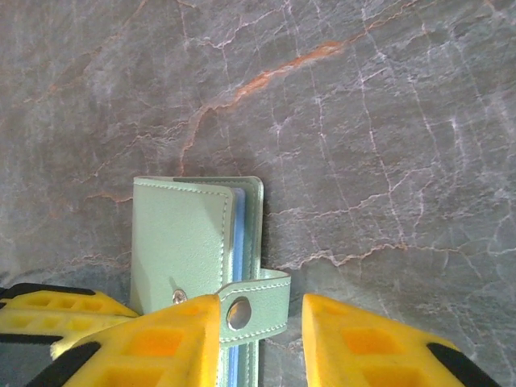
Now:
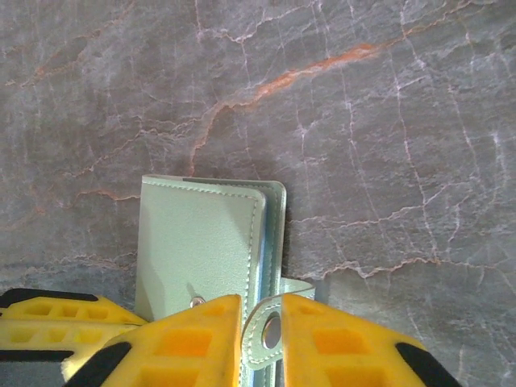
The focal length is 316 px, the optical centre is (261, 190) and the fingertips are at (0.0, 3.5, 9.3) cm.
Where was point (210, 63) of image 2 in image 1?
[196, 69]
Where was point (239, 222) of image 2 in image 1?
[212, 218]
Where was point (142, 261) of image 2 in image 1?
[134, 258]
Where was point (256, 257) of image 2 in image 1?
[228, 251]
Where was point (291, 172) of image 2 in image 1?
[268, 167]
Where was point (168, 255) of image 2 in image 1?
[154, 251]
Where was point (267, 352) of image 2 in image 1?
[233, 333]
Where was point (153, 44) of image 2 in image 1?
[146, 56]
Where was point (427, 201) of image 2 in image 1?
[393, 189]
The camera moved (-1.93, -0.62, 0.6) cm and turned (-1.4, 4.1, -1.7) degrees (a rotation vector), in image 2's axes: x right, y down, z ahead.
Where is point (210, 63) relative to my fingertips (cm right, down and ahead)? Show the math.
In image 1: (196, 69)
Lens distortion: small
With the camera's turn undone = (196, 69) rotated by (1.4, -4.1, 1.7) degrees = (175, 56)
Disparity in x = 175 − 210 = -35 px
Pixels from centre = 175 − 261 = -86 px
Depth = (focal length × move right − pixels from centre × move ahead) / disparity = (316 × (-1.93) − (-86) × 0.6) / (-35) = (-609.88 − (-51.6)) / (-35) = -558.28 / (-35) = 16.0 cm
Right of the camera = (x − centre x) × depth / focal length = (210 − 261) × 16.0 / 316 = -2.6 cm
Down from the camera = (y − centre y) × depth / focal length = (63 − 190) × 16.0 / 316 = -6.4 cm
From the fingertips = (right, down, depth) − fingertips = (-2.6, -6.4, 16.0) − (0.0, 3.5, 9.3) = (-2.6, -9.9, 6.7) cm
Between the fingers? no
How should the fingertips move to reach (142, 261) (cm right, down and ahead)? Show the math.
In image 1: (134, 258)
Lens distortion: small
With the camera's turn undone = (134, 258) rotated by (1.4, -4.1, 1.7) degrees = (106, 248)
Disparity in x = 106 − 142 = -36 px
Pixels from centre = 106 − 261 = -155 px
Depth = (focal length × move right − pixels from centre × move ahead) / disparity = (316 × (-1.93) − (-155) × 0.6) / (-36) = (-609.88 − (-93)) / (-36) = -516.88 / (-36) = 14.4 cm
Right of the camera = (x − centre x) × depth / focal length = (142 − 261) × 14.4 / 316 = -5.4 cm
Down from the camera = (y − centre y) × depth / focal length = (261 − 190) × 14.4 / 316 = 3.2 cm
From the fingertips = (right, down, depth) − fingertips = (-5.4, 3.2, 14.4) − (0.0, 3.5, 9.3) = (-5.4, -0.3, 5.1) cm
Between the fingers? no
